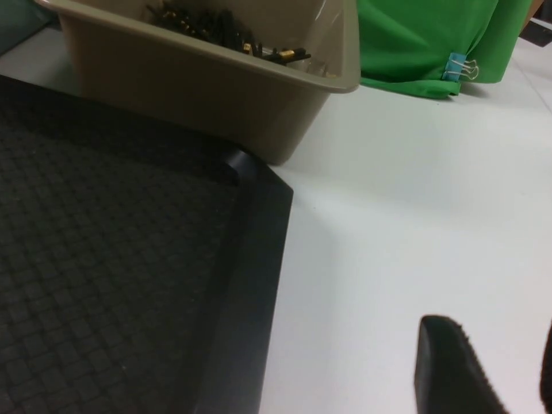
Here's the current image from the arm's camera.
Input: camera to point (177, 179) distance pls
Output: 38.3 centimetres.
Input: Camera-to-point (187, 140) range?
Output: 40.9 centimetres.
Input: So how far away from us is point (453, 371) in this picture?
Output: 8.8 centimetres.
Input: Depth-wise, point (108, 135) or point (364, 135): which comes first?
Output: Point (108, 135).
